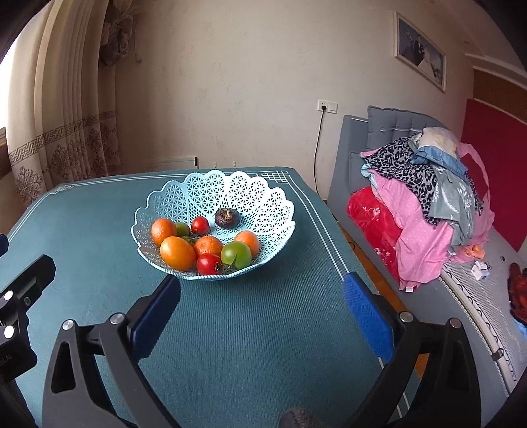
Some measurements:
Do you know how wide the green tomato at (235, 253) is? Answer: 3 cm
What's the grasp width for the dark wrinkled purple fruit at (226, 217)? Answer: 4 cm
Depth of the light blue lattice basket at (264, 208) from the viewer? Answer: 32 cm
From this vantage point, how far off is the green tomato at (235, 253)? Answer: 21 cm
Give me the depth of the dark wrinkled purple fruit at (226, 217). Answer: 30 cm
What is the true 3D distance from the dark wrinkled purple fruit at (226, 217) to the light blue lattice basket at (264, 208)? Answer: 6 cm
